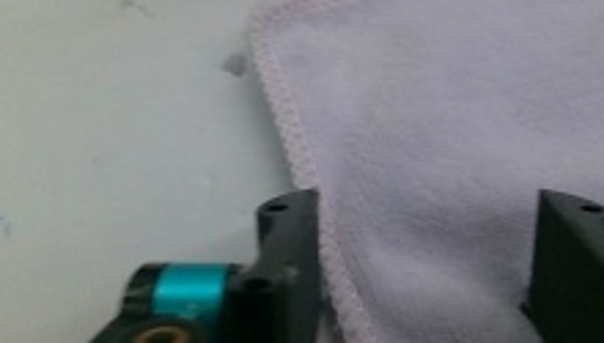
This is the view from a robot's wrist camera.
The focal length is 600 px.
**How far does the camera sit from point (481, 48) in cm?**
12.9 centimetres

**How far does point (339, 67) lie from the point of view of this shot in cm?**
12.6 centimetres

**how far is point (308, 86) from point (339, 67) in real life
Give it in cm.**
0.9 centimetres

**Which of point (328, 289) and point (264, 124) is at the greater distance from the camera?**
point (264, 124)

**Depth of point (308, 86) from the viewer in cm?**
12.2 centimetres

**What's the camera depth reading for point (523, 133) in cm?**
11.3 centimetres

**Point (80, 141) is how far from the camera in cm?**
13.4 centimetres

